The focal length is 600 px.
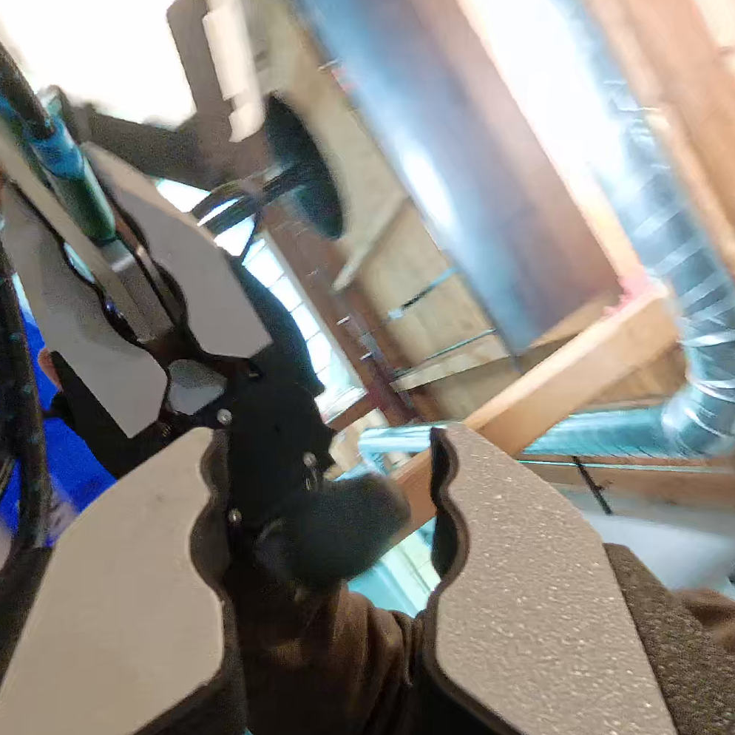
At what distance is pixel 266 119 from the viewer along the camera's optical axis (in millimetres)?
1745

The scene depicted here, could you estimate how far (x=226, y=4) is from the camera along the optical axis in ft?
1.946

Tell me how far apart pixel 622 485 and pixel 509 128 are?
8.384 ft

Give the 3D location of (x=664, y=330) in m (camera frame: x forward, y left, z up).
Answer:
(2.230, -1.044, 0.089)

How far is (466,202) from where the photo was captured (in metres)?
2.378

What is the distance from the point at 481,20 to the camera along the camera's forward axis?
94.09 inches

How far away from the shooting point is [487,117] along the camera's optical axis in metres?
2.428

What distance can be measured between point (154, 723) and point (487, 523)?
0.188 ft

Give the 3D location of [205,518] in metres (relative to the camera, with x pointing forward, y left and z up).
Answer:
(0.093, 0.027, -0.026)

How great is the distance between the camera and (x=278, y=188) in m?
1.789

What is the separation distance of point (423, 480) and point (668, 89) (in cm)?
162.3

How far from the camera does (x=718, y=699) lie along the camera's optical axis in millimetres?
65

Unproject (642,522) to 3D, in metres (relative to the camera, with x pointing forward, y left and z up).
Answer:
(3.492, -1.616, -0.959)

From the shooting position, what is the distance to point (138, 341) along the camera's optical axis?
212 mm

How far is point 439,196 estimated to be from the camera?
7.747 feet

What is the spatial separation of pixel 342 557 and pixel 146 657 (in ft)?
0.342
